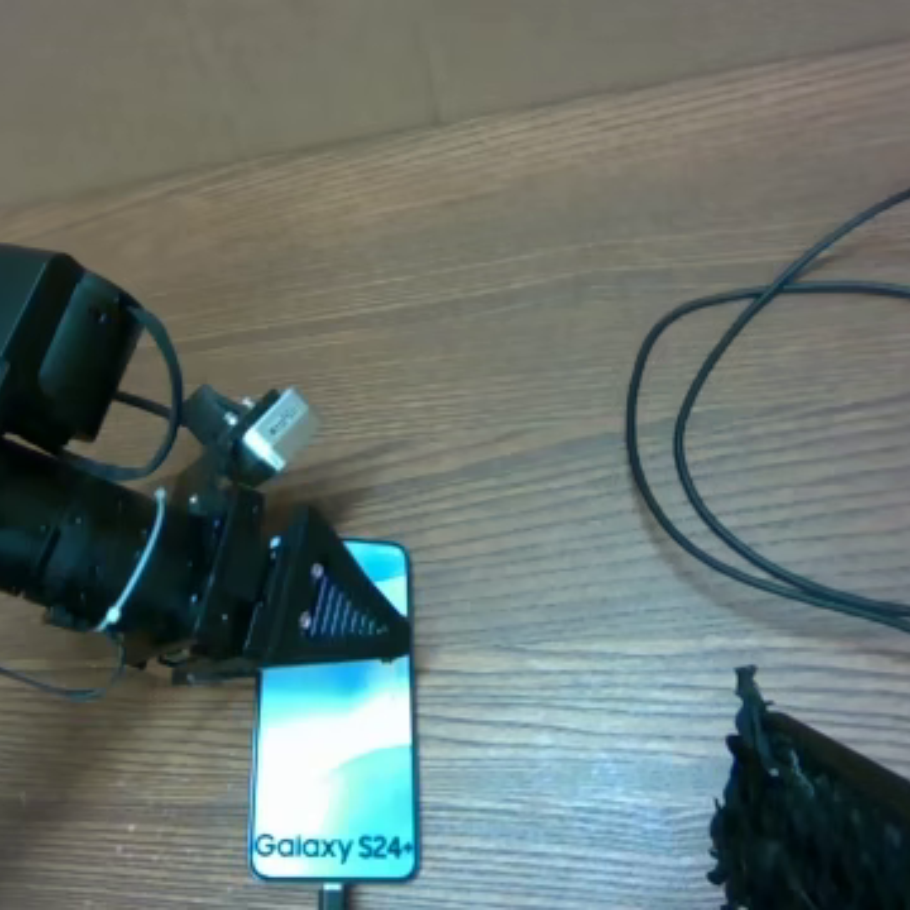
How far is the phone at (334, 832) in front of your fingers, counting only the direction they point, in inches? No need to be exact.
8 in
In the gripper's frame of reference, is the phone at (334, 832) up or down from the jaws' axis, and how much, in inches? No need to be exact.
10 in down
